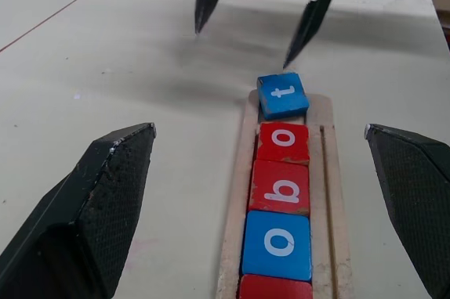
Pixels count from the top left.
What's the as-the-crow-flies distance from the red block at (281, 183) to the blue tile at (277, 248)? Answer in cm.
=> About 3.5 centimeters.
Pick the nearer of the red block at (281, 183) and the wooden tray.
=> The wooden tray is nearer the lens.
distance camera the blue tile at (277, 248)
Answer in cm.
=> Close to 14.1 centimeters.
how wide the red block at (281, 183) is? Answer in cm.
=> Just about 3.0 centimeters.
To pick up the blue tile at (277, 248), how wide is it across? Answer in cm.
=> Looks like 3.0 centimeters.
